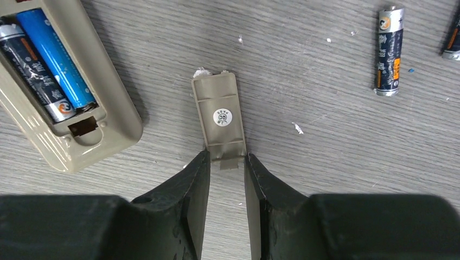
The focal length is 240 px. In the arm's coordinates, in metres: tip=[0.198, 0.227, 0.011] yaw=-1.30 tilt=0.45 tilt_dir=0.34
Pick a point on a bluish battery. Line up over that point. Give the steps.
Bluish battery: at (34, 21)
Where the gripper would land: (226, 157)
Error right in the picture ~ -0.079 m
Error up in the picture ~ 0.079 m
Picture right, in the arm's axes = (cos(yaw), sin(yaw)) = (cos(-1.30), sin(-1.30)) = (0.267, -0.964)
Picture up, in the arm's axes = (-sin(yaw), cos(yaw)) = (0.964, 0.267)
Move = error right * picture right + error up * picture up = -0.079 * (0.267, -0.964) + 0.079 * (0.964, 0.267) = (0.055, 0.097) m
New position = tip + move = (0.198, 0.227) + (0.055, 0.097) = (0.253, 0.324) m
Length of the move = sqrt(0.055**2 + 0.097**2) = 0.112 m
Lined up before the move (within 0.02 m)? 0.112 >= 0.02, so no
